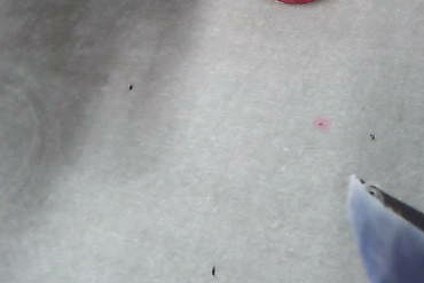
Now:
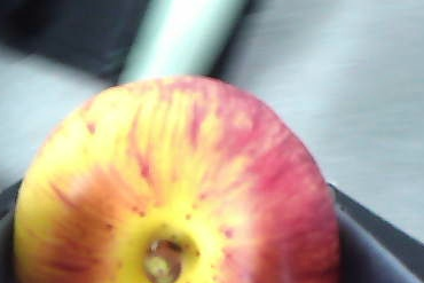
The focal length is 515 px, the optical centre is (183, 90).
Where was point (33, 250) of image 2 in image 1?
moved
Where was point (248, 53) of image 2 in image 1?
out of view
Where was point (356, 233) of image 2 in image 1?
on the gripper
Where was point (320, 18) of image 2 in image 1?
out of view
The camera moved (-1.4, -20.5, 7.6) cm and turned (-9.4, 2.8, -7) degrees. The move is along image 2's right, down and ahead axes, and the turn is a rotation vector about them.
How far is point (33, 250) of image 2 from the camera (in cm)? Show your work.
In image 1: it moved, so can't triangulate
Depth by eye ≈ 9.6 cm
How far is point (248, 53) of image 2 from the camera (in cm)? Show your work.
In image 1: out of view, so can't triangulate
Depth by eye ≈ 39.1 cm
